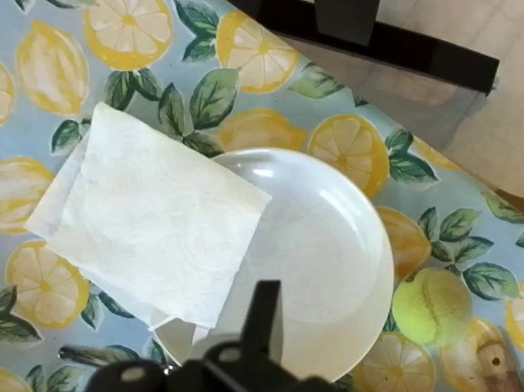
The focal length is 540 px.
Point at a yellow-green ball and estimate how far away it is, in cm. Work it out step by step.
Pixel: (431, 307)
Opposite edges: (412, 340), (450, 272)
Size in the image = sqrt((450 - 412)^2 + (340 - 272)^2) = 78 px
Physical size: about 7.2 cm
Distance = focal length * physical size / size in the image = 540 * 7.2 / 78 = 49.8 cm
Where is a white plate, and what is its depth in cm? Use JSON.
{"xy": [330, 259], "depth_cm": 48.9}
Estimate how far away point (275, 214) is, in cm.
48.9
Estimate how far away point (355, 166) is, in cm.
49.3
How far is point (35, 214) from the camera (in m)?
0.503
